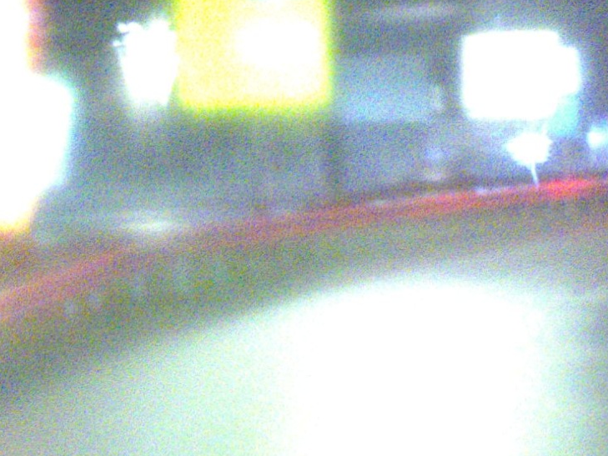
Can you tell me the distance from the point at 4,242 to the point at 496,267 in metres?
10.9

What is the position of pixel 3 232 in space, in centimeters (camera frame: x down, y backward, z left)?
(5, -3773, 397)

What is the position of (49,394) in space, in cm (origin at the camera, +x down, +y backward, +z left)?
(110, -1891, 169)

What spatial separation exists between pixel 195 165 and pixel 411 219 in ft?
11.8

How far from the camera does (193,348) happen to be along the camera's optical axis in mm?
46022

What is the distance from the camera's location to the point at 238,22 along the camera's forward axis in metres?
46.2

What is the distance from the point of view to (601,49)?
59175mm

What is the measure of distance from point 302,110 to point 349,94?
813 mm

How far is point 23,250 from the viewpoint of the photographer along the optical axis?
37681mm

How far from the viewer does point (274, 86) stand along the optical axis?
1818 inches

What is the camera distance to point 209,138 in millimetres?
46372

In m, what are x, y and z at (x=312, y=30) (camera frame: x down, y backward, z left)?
(-3.15, -45.92, -0.13)

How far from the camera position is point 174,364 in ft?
152

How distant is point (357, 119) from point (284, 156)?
1318 millimetres

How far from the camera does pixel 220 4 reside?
46.3 metres

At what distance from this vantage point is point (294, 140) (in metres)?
46.1
